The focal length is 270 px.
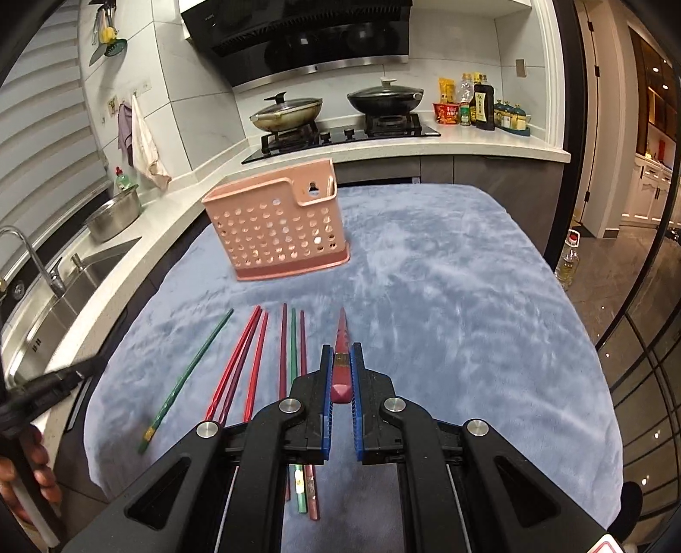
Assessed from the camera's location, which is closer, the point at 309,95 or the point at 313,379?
the point at 313,379

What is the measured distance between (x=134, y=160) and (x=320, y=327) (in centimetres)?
103.8

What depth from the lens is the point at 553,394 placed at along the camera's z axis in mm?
176

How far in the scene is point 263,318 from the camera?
0.34 meters

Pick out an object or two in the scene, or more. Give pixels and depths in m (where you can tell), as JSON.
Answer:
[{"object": "pink perforated utensil holder", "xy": [281, 230], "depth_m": 0.355}, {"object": "blue cloth", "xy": [449, 308], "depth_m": 0.288}, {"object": "dark red chopstick", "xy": [342, 368]}, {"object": "metal pot", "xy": [112, 213]}, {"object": "steel sink", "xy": [61, 295]}]

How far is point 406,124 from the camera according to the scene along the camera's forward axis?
95.0 cm

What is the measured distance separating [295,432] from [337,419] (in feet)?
0.58

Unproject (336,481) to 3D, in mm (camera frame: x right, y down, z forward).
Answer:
(-4, 166, 172)

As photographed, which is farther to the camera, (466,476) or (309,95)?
(309,95)

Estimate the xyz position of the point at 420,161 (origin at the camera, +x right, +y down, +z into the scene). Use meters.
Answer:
(0.267, -0.387, 0.814)

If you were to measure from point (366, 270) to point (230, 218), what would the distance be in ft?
0.67

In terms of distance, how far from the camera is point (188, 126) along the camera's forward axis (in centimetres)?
79.6

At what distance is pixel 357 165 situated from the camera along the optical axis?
0.84m

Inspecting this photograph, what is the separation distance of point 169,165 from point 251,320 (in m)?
0.89

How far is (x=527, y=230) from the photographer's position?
0.93 meters

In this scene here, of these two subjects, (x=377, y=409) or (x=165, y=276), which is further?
(x=165, y=276)

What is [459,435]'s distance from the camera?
5.9 centimetres

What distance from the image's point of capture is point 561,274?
1.11 meters
